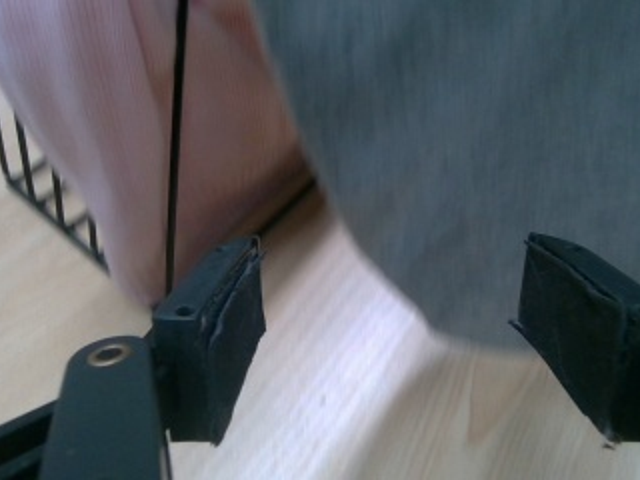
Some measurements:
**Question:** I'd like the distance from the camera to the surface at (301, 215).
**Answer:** It's 26.0cm away.

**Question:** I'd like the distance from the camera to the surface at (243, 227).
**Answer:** It's 24.3cm away.

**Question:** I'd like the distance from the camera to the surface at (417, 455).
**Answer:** It's 18.4cm away.

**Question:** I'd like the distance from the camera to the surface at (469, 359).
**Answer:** It's 20.6cm away.

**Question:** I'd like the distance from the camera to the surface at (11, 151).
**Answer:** It's 30.7cm away.

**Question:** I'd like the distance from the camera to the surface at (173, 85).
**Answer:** It's 16.1cm away.

